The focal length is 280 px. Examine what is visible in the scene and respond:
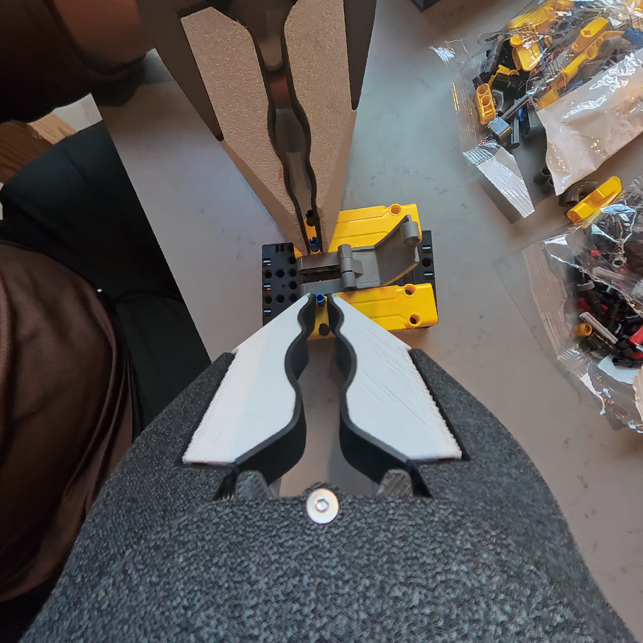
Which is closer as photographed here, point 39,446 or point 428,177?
point 428,177

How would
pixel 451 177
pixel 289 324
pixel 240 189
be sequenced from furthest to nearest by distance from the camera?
pixel 240 189
pixel 451 177
pixel 289 324

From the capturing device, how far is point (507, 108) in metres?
0.188

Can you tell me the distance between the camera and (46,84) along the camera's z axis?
9.01 inches

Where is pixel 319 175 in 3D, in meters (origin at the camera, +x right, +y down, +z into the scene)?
(-0.001, -0.069, 0.134)

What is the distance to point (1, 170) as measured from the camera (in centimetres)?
75.3

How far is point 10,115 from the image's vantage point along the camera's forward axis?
254 mm

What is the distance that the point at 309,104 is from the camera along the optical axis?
12.4 cm

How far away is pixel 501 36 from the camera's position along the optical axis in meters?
0.186

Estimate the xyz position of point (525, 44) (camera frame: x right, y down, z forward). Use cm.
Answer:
(13.0, -17.6, 18.0)

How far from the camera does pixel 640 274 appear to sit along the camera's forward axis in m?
0.160

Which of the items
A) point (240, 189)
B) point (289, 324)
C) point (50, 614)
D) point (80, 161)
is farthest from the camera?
point (80, 161)

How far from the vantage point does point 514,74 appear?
7.38 inches

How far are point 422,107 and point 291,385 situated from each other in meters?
0.227

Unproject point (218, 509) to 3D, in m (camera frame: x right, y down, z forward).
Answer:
(-0.019, 0.034, 0.051)

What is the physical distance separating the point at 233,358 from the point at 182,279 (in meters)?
0.149

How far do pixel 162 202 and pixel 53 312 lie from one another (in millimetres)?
157

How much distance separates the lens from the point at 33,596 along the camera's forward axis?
313mm

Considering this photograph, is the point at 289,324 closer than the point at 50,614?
No

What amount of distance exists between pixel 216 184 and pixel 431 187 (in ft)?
0.525

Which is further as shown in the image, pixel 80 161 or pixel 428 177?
pixel 80 161

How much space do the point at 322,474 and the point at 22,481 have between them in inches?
9.75

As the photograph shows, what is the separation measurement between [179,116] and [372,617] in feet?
1.019
